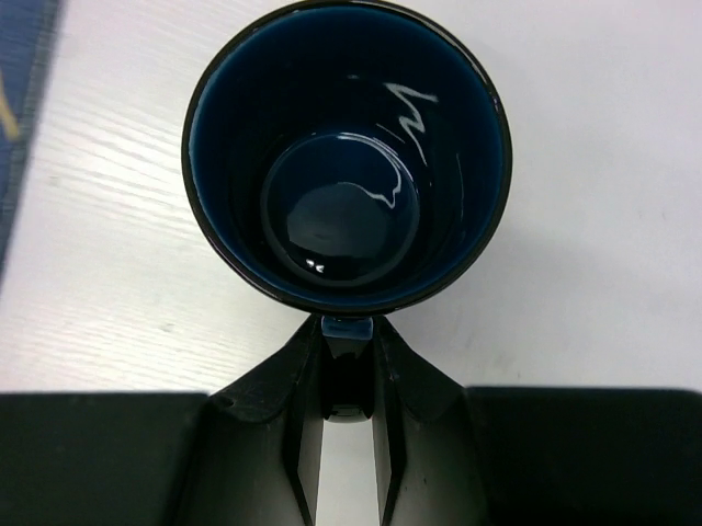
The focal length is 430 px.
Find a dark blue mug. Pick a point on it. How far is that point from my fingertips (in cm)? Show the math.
Where the fingertips would meet: pixel (347, 321), depth ≈ 14.9 cm
Dark blue mug: pixel (347, 148), depth ≈ 16.6 cm
Forward = object depth − fingertip depth = 16.6 − 14.9 = 1.7 cm
Right of the fingertips ≈ 0.0 cm
Down from the fingertips ≈ -6.4 cm
Straight-line distance = √(forward² + right² + down²) = √(1.7² + 0.0² + (-6.4)²) = 6.6 cm
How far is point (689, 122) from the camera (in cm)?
22.1
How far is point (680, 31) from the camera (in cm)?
21.6
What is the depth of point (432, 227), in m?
0.156
